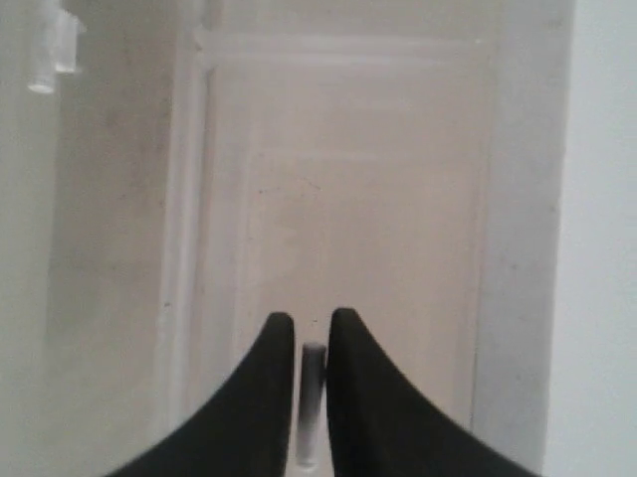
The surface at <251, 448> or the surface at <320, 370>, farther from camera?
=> The surface at <320, 370>.
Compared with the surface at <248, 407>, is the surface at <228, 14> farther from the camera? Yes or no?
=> Yes.
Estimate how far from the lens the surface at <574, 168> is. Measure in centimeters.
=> 11.5 cm.
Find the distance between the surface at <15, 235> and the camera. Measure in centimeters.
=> 13.3 cm.
